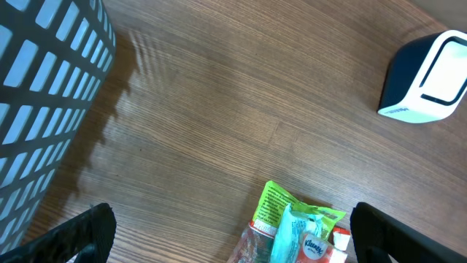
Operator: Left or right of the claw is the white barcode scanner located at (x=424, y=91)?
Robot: right
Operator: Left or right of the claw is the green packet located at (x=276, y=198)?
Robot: right
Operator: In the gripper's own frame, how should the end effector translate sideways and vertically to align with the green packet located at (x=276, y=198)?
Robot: 2.4 inches right, 6.3 inches down.
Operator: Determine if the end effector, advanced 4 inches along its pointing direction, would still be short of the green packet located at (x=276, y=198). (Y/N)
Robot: Y.
